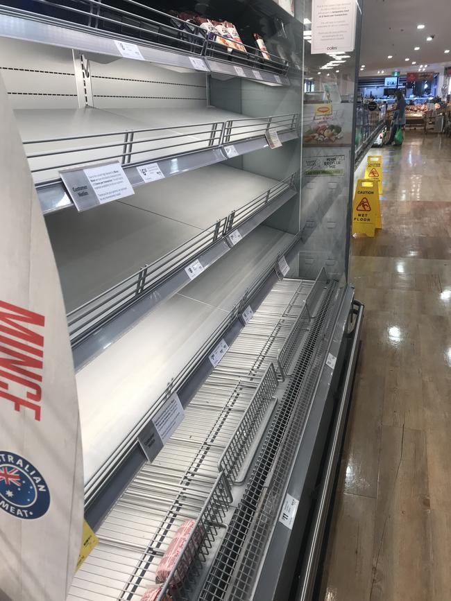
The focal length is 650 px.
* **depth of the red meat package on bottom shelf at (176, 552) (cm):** 158
